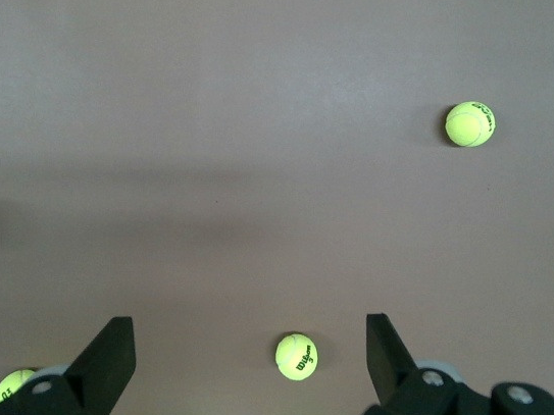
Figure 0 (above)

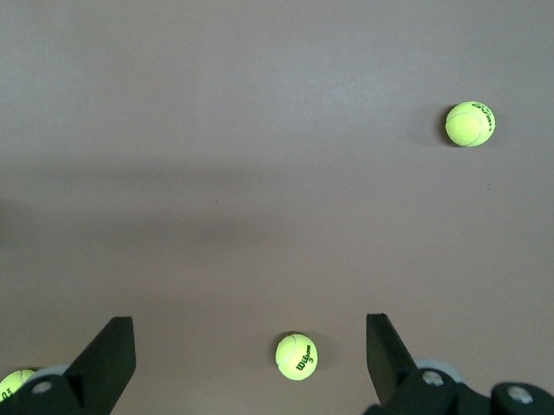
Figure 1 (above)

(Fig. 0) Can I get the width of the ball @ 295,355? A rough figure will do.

About 7 centimetres, judging by the image.

